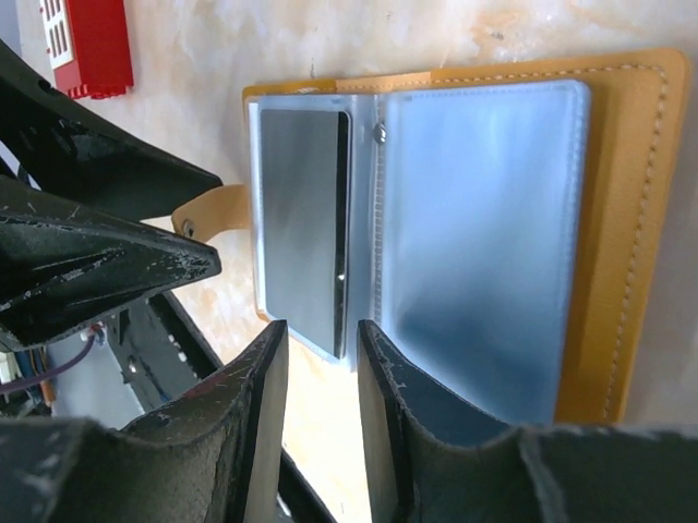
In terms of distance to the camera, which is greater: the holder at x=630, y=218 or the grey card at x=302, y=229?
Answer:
the grey card
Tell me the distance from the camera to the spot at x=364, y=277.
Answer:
16 cm
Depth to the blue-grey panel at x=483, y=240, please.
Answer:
12 cm
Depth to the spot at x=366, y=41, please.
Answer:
15 cm
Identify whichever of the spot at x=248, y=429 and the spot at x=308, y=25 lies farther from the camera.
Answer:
the spot at x=308, y=25
